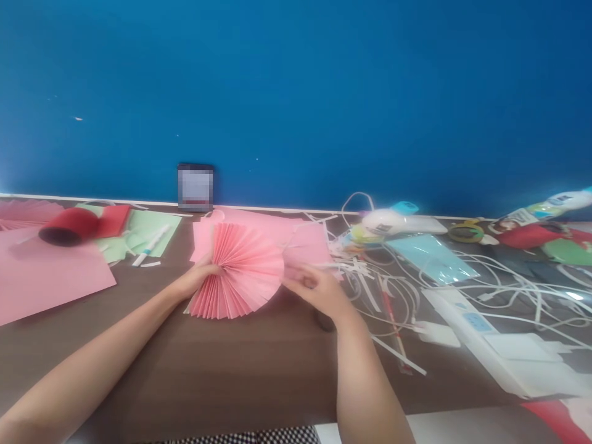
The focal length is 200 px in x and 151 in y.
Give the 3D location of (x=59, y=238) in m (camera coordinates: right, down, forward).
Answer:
(-0.414, 0.041, 0.242)

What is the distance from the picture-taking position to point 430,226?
705 mm

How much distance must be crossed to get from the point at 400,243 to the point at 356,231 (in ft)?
0.744

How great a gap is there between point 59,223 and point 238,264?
0.344 meters

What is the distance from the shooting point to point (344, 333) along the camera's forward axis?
0.300 metres

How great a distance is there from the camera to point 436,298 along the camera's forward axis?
493mm

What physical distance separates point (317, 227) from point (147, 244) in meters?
0.420

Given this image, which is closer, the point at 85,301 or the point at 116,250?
the point at 85,301

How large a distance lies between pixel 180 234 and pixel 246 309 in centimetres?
24.7

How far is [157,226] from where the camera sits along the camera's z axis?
14.70 inches

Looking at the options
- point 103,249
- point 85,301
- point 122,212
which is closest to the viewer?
point 85,301

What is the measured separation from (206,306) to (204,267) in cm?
8.1

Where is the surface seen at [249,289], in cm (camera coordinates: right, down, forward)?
(-7.6, 14.9, 32.3)

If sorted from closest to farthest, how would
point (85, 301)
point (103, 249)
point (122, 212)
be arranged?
point (85, 301) → point (103, 249) → point (122, 212)

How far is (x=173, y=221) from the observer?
401mm

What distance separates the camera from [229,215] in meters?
0.484

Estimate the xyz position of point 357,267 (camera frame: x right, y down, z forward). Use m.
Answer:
(0.126, 0.133, 0.501)

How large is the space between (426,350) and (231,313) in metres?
0.339

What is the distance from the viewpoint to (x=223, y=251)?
324 millimetres

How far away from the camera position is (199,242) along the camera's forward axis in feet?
1.294

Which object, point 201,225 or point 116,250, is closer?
point 116,250

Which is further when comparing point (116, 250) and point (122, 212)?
point (122, 212)

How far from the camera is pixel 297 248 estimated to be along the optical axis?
0.488 metres
